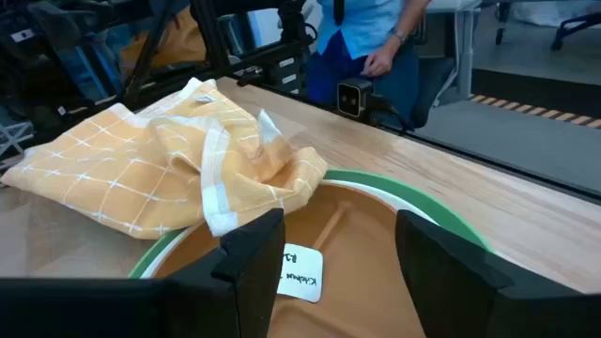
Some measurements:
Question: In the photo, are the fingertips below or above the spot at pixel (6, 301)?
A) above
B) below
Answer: A

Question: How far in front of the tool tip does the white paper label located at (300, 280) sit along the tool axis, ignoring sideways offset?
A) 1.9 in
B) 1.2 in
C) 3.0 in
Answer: C

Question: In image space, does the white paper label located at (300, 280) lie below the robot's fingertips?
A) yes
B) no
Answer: A

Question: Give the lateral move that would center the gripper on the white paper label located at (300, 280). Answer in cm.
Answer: left: 1.2 cm

